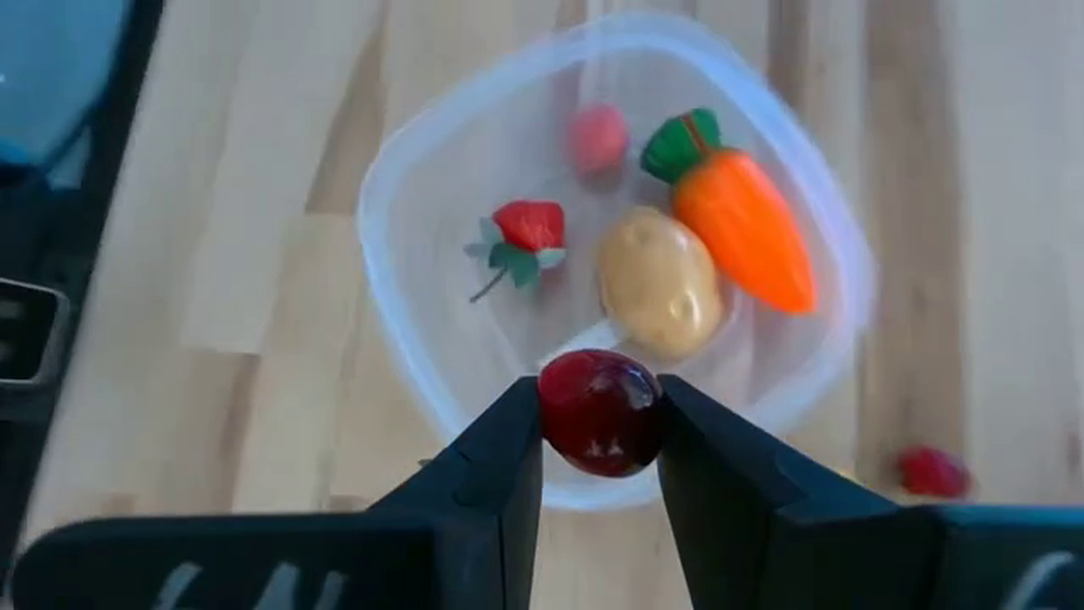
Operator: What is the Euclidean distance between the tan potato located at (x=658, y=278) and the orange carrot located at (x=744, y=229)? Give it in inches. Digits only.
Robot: 1.4
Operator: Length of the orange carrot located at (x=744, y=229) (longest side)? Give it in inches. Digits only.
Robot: 3.5
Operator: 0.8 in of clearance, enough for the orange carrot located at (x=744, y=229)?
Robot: No
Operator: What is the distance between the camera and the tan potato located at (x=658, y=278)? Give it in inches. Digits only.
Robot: 7.7
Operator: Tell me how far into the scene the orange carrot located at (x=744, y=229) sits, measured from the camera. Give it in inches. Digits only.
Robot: 7.7
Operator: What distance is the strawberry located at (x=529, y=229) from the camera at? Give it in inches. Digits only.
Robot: 8.7
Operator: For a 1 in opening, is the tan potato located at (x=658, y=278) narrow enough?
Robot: No
